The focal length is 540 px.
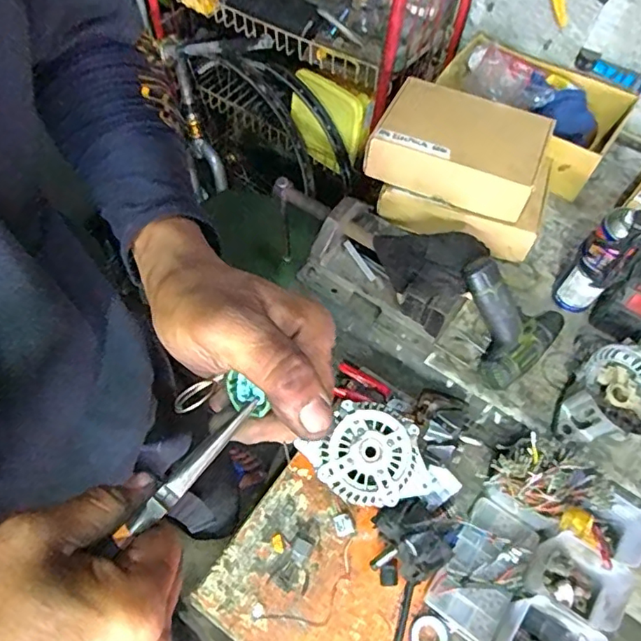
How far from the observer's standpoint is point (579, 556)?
30.05 inches

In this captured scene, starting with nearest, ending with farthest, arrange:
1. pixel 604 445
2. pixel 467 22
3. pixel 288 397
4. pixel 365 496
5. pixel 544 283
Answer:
pixel 288 397 < pixel 365 496 < pixel 604 445 < pixel 544 283 < pixel 467 22

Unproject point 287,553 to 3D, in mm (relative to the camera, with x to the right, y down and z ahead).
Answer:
(-47, 341, 783)

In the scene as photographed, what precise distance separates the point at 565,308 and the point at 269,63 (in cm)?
83.2

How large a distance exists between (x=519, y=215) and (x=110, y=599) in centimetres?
84.4

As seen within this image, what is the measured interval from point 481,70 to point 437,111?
0.20m

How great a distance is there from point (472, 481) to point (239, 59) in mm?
1025

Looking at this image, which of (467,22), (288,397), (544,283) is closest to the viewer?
(288,397)

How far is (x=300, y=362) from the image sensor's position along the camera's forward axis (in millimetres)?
231

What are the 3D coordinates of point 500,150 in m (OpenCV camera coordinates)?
(0.297, -0.280, 0.891)

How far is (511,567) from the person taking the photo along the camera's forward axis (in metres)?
0.76

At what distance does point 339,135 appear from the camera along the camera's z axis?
1.25 meters

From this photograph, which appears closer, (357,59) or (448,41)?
(357,59)

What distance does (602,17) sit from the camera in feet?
3.31

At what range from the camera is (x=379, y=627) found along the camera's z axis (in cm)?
73.8

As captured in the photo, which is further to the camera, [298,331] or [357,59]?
[357,59]

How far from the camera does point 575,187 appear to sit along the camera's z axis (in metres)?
1.03

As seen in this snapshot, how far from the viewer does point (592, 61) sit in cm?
105.7

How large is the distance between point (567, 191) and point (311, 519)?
772 millimetres

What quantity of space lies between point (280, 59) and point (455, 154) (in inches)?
21.43

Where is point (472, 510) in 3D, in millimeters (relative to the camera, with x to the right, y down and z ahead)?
(226, 284, 799)

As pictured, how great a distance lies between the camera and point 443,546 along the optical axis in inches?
28.00
